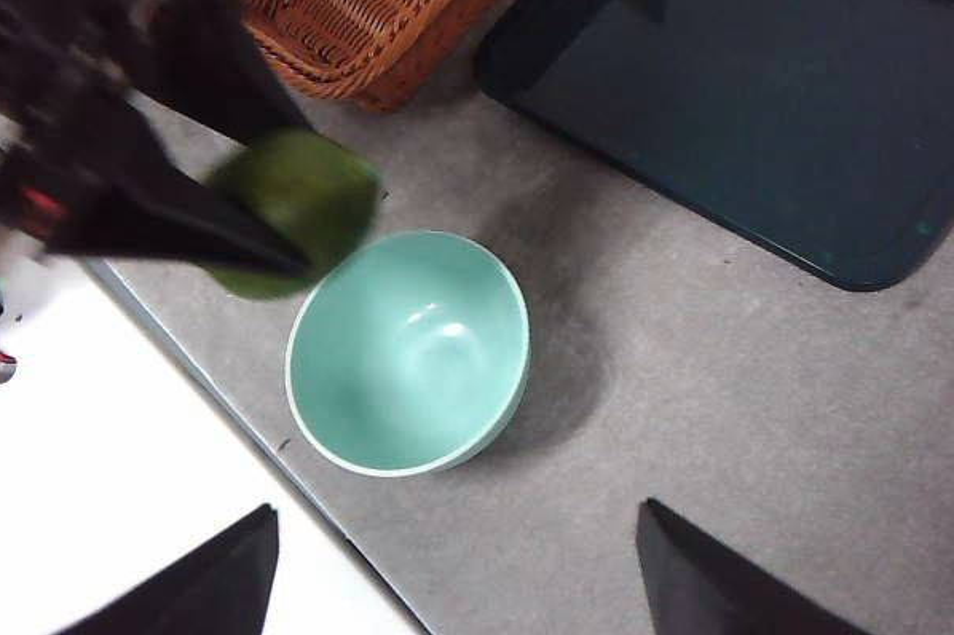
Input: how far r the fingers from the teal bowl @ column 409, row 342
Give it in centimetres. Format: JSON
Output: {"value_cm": 26.9}
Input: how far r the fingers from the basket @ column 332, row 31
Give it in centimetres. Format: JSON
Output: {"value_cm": 44.3}
